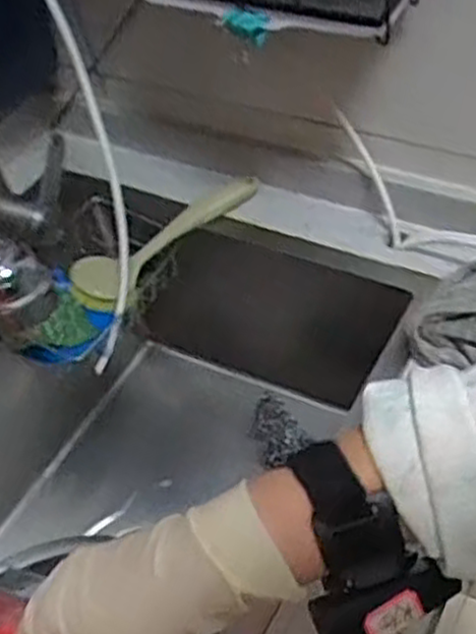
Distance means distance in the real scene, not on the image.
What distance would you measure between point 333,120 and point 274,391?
30.9 cm

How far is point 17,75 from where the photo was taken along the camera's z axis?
87.7 cm

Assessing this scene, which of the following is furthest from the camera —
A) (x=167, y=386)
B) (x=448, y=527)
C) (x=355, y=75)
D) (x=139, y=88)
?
(x=167, y=386)

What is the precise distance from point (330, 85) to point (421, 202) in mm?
136

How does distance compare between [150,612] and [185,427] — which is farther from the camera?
[185,427]

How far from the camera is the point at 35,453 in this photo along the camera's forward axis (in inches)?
35.71

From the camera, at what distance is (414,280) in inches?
27.36

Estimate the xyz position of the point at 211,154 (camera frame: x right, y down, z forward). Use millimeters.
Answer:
(-25, -170, 844)

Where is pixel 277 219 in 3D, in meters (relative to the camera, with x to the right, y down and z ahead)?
(0.042, -0.097, 0.788)

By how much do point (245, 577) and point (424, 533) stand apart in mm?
76

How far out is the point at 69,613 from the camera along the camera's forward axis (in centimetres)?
34.0

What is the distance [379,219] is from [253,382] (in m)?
0.262

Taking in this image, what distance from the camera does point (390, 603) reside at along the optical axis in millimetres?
330

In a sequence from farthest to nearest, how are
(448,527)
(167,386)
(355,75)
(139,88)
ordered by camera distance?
1. (167,386)
2. (139,88)
3. (355,75)
4. (448,527)

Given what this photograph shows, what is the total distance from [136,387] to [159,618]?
0.689 metres

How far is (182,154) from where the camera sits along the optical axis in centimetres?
87.7

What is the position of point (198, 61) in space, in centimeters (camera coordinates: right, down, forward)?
(-3.3, -23.5, 75.3)

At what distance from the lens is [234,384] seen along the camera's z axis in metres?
0.914

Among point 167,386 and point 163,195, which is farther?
point 167,386

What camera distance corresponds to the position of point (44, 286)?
560 mm

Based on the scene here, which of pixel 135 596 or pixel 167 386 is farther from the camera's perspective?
pixel 167 386

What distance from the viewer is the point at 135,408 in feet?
3.229

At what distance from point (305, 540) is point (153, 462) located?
2.022ft
